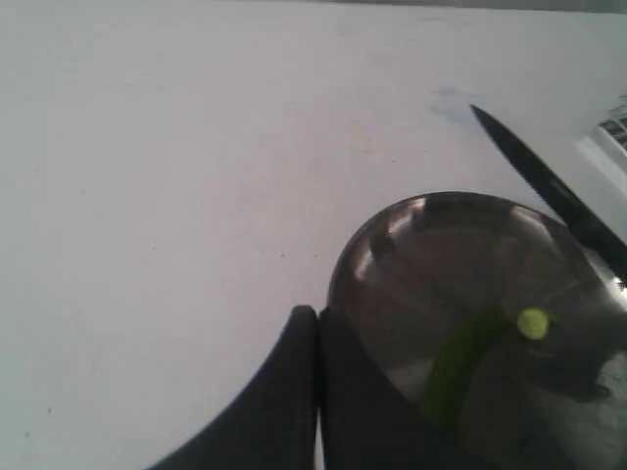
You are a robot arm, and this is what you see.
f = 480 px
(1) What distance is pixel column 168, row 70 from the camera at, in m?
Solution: about 0.502m
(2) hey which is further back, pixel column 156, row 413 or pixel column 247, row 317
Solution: pixel column 247, row 317
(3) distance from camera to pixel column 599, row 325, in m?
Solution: about 0.368m
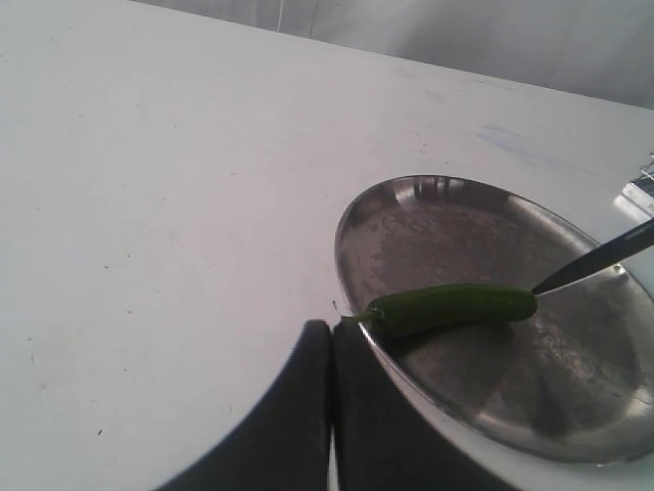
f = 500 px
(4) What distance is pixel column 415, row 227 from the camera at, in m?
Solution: about 0.399m
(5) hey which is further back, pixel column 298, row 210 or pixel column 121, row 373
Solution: pixel column 298, row 210
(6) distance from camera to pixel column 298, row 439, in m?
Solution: about 0.070m
